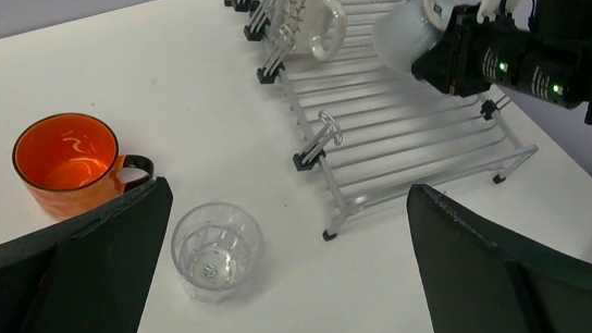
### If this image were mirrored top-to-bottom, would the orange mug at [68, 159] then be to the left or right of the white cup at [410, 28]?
left

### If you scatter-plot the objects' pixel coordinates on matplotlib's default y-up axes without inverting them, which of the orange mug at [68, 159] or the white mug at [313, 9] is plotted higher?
the orange mug

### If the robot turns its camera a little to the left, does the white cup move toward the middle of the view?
no

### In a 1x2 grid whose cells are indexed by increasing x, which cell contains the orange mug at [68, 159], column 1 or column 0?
column 0

